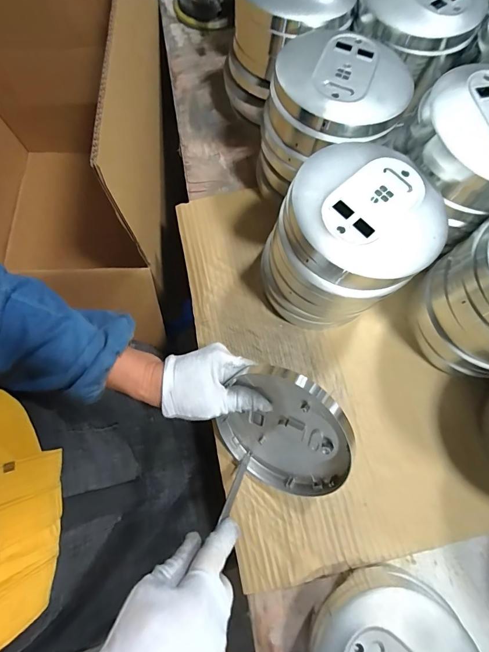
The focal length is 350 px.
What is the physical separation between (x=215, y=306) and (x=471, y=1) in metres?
0.426

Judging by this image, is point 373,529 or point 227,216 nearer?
point 373,529

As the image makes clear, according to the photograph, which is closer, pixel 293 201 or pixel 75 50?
pixel 293 201

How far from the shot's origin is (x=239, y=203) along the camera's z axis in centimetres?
46.5

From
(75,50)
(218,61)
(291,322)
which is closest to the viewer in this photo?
(291,322)

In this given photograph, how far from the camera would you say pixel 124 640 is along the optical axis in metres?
0.243

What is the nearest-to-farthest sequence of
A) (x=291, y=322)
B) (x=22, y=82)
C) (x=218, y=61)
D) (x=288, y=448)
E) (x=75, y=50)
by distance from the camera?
(x=288, y=448) → (x=291, y=322) → (x=218, y=61) → (x=75, y=50) → (x=22, y=82)

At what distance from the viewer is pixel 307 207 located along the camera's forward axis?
0.289 meters

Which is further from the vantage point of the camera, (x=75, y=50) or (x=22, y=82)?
(x=22, y=82)

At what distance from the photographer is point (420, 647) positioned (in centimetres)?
30.1

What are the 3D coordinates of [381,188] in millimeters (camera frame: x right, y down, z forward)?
(117, -119, 296)

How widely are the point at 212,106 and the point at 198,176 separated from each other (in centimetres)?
12.6

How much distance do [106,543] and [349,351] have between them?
1.136 ft

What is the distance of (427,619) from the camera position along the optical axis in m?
0.308

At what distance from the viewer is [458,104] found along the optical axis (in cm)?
29.7

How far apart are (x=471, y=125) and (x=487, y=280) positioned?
0.134 meters

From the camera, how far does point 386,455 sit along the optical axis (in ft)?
1.275

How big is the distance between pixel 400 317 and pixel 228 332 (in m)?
0.206

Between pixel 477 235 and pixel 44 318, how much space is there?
15.88 inches

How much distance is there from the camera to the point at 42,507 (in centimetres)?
28.4

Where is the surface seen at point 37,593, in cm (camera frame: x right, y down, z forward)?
(-14.6, 18.8, 26.1)

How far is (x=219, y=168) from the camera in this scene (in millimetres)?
483

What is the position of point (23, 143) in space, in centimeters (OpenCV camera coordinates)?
(-56.9, -47.4, 87.4)
